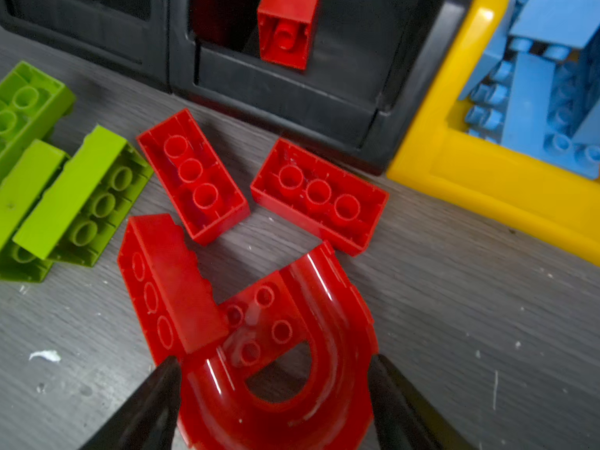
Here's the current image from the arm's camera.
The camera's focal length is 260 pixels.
> What is the longest measurement of the red lego located at x=305, y=189?
A. 64 millimetres
B. 109 millimetres
A.
> At what distance from the camera does the yellow container located at x=505, y=175 appear?
A. 113 millimetres
B. 172 millimetres
A.
